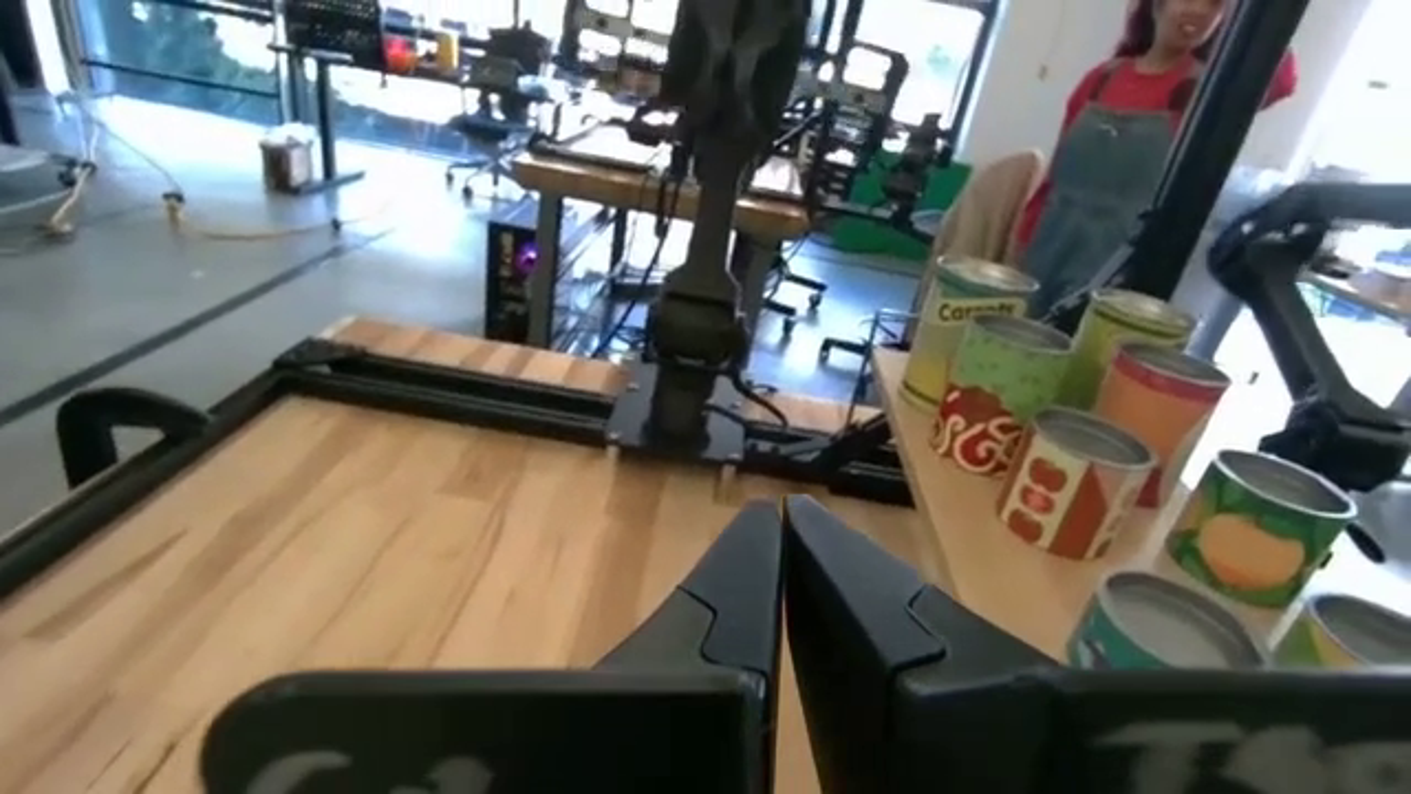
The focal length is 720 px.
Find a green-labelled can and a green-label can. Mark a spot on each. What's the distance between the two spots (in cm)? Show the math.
Green-labelled can: pixel (1266, 514), depth ≈ 34.1 cm
Green-label can: pixel (982, 287), depth ≈ 46.2 cm
Difference in the image plane ≈ 15.9 cm
Depth difference = 46.2 − 34.1 = 12.1 cm
Total distance = √(difference in the image plane² + depth difference²) = √(15.9² + 12.1²) = 20.0 cm
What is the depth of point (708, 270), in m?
0.624
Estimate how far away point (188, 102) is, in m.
4.305
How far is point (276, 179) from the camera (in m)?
3.903
